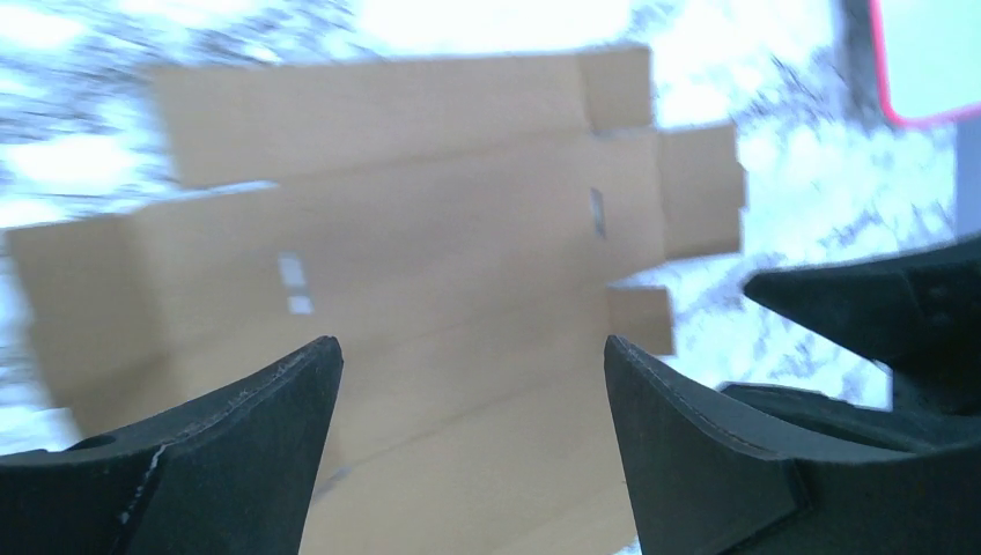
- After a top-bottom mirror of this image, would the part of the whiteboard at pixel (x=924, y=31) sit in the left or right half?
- Right.
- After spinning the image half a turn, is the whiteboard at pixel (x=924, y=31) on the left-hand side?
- Yes.
